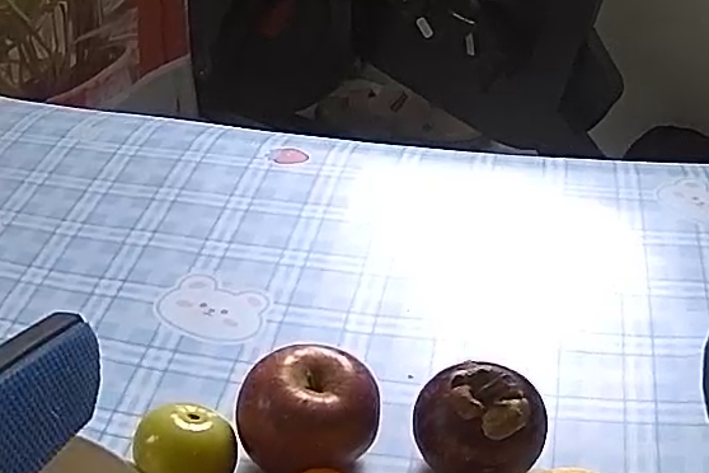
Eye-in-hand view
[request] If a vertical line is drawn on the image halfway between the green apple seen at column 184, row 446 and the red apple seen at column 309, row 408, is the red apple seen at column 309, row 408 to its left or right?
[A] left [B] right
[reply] B
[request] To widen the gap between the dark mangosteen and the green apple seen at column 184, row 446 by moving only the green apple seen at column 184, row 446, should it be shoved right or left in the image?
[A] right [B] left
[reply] B
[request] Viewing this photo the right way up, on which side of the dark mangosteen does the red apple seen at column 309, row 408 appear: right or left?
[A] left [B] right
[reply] A
